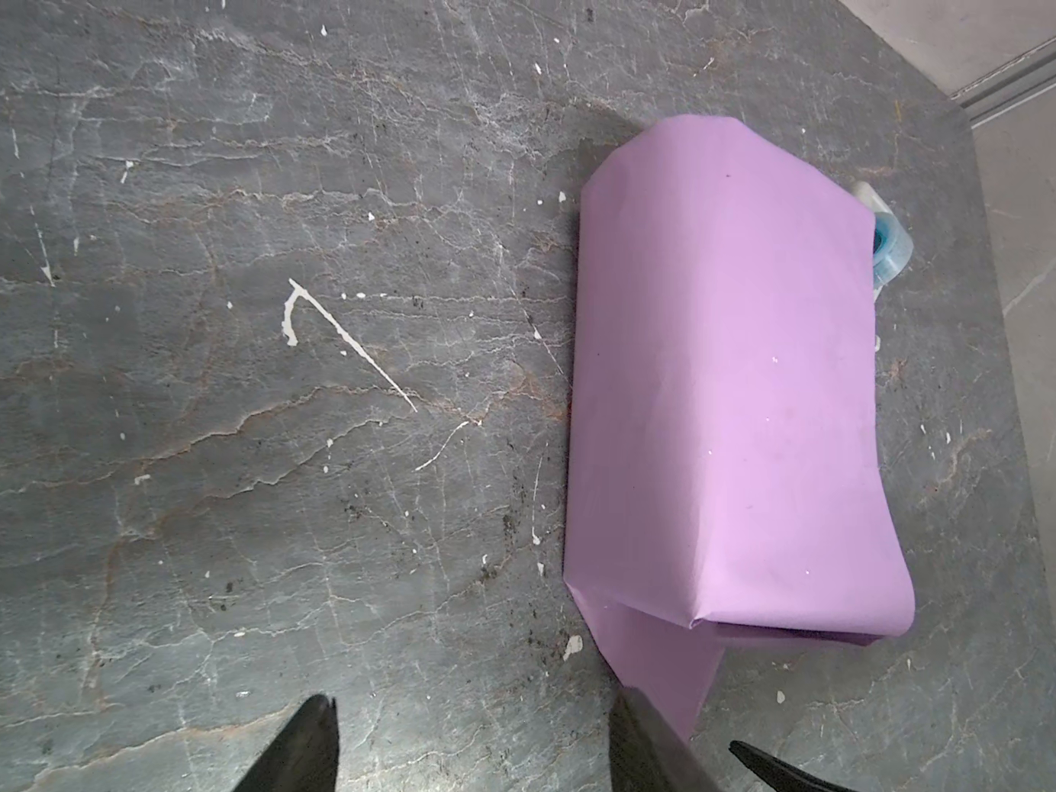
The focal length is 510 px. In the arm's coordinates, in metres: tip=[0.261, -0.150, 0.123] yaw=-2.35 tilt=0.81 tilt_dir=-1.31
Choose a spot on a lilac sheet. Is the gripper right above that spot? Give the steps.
Lilac sheet: at (729, 510)
Going straight down, the gripper lands at: (330, 640)
Gap right in the image ~ 0.123 m
Gap up in the image ~ 0.042 m
Image right, in the arm's axes = (cos(yaw), sin(yaw)) = (cos(-2.35), sin(-2.35)) = (-0.703, -0.711)
Image up, in the arm's axes = (-sin(yaw), cos(yaw)) = (0.711, -0.703)
Move = gap right * image right + gap up * image up = 0.123 * (-0.703, -0.711) + 0.042 * (0.711, -0.703) = (-0.057, -0.117) m
Goal = tip + move = (0.261, -0.150) + (-0.057, -0.117) = (0.204, -0.267) m
Distance to move = sqrt((-0.057)**2 + (-0.117)**2) = 0.130 m
Lined up (within 0.02 m)? 0.130 >= 0.02, so no
